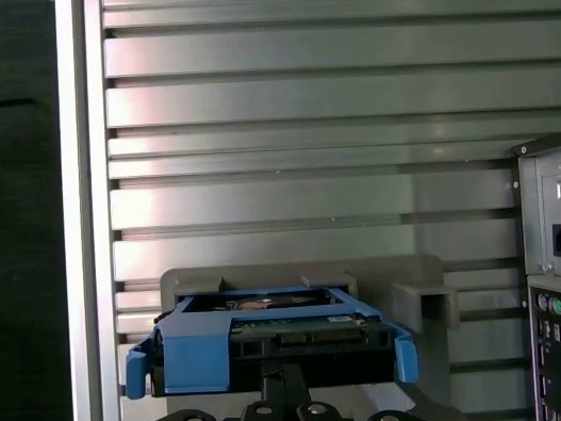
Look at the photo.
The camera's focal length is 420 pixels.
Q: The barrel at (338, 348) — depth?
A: I don't see any barrel in this image.
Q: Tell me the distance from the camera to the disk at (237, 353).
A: Around 0.170m
